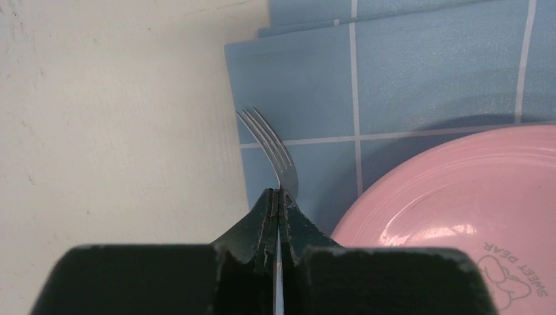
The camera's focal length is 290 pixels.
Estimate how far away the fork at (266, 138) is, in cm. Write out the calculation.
Real size ≈ 6.0 cm
Endpoints: (248, 108), (297, 191)
Size in pixels = sqrt((297 - 248)^2 + (191 - 108)^2) = 96 px
Distance = focal length * real size / size in pixels = 290 * 6.0 / 96 = 18.1 cm
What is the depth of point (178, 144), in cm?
19.1
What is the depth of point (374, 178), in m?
0.169
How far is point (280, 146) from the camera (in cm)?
17.5
